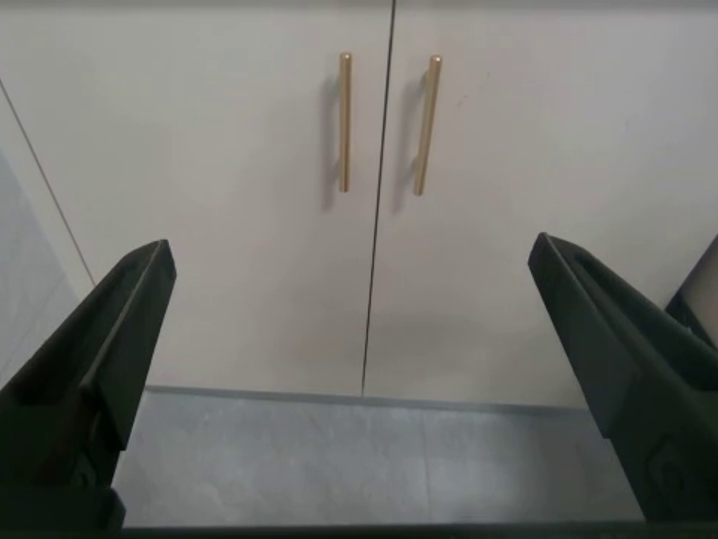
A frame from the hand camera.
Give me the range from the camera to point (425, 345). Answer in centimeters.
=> 75.0
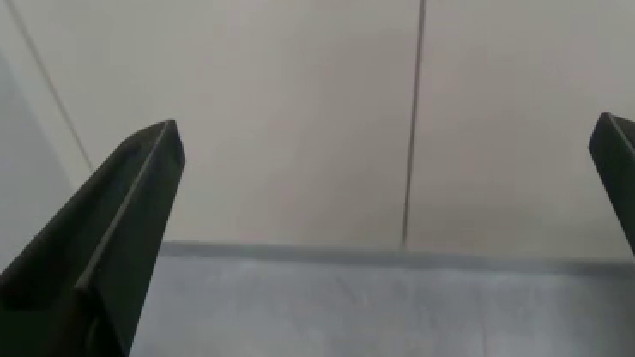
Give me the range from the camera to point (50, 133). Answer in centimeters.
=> 66.1
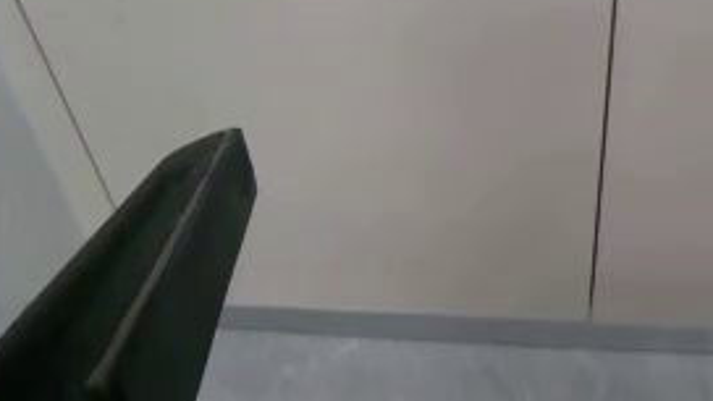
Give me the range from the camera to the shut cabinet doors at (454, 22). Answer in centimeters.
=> 54.0
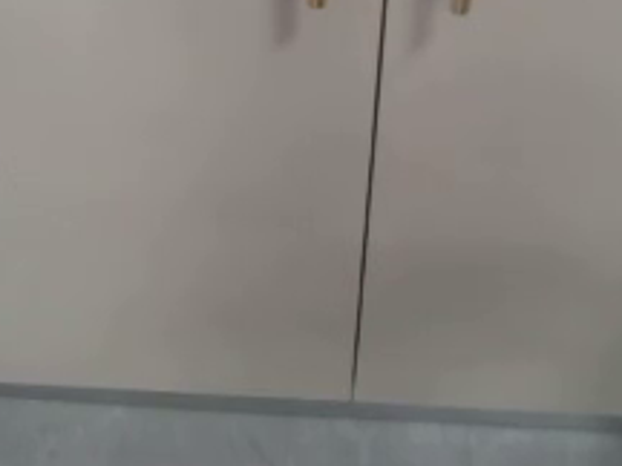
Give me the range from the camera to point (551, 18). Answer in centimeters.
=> 54.3
